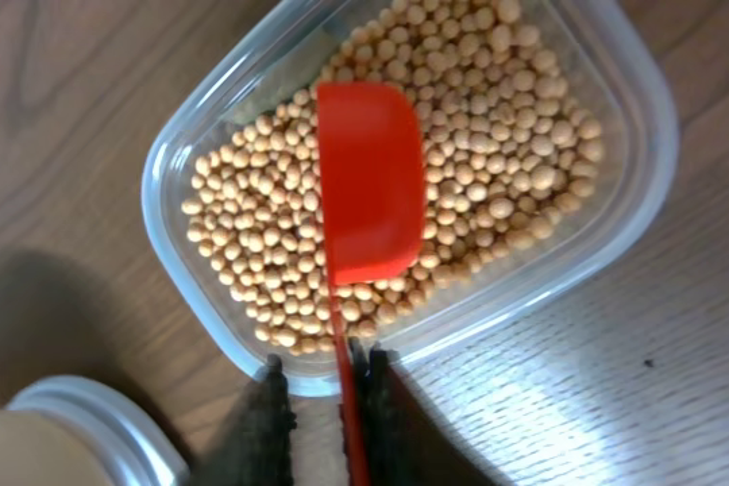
(1) Where's the red plastic scoop @ 369,139 relative to the claw, left or right?
Solution: Confirmed: right.
(2) Does the hand have to go higher or lower in its camera image to point at the red plastic scoop @ 369,139?
Solution: Move up in the image.
